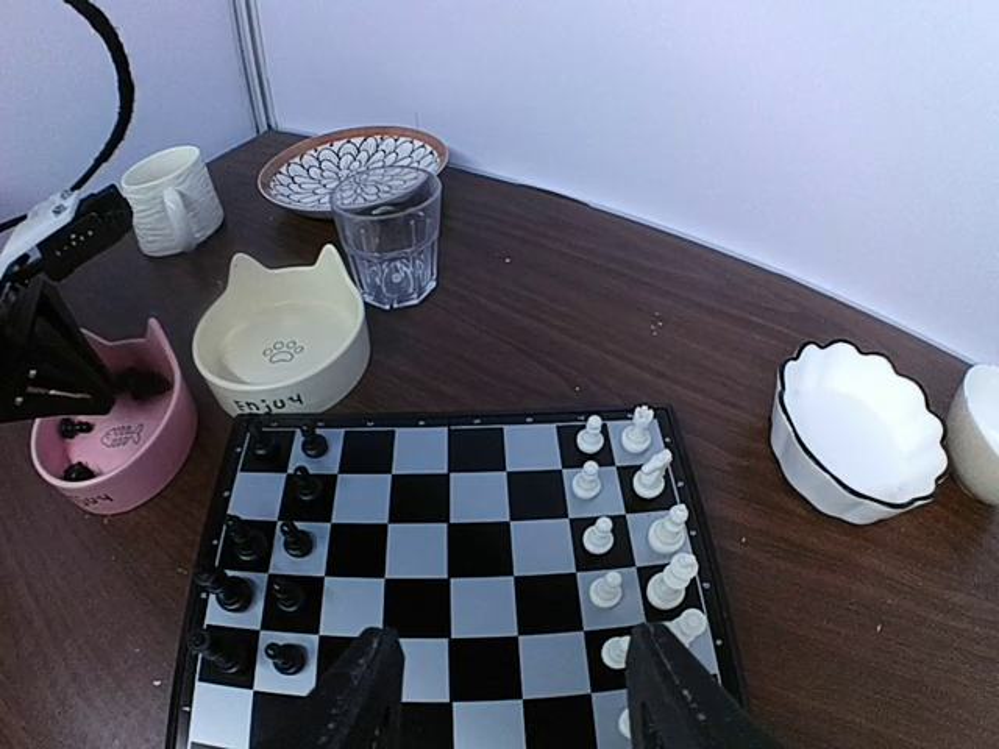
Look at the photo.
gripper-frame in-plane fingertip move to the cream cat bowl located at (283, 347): 17 cm to the left; 4 cm down.
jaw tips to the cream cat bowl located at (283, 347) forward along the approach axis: 28 cm.
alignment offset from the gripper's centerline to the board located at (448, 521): 3 cm to the left; 9 cm down.
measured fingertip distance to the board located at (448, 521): 18 cm.
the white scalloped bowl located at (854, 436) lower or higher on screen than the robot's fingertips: Higher.
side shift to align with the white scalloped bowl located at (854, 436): 25 cm to the right.
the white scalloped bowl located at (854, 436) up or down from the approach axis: Down.
